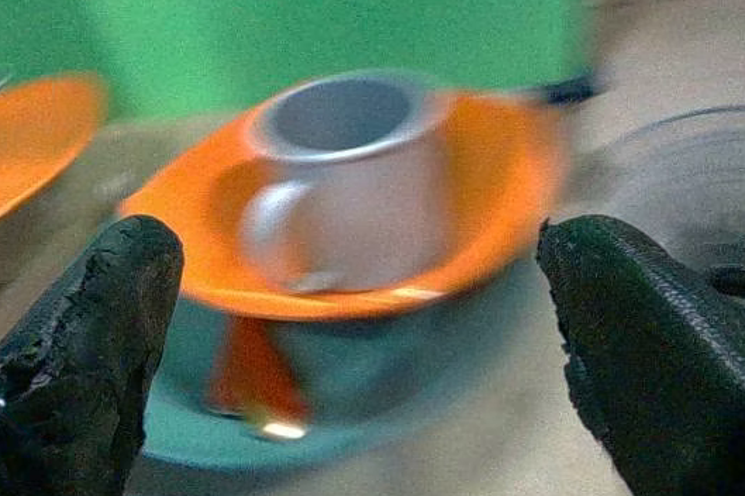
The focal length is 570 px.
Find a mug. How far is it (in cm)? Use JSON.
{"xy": [352, 214], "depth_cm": 22.0}
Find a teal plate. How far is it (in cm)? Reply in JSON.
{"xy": [376, 376], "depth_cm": 20.9}
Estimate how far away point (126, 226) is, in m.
0.09
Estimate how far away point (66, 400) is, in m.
0.06
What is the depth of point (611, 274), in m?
0.08
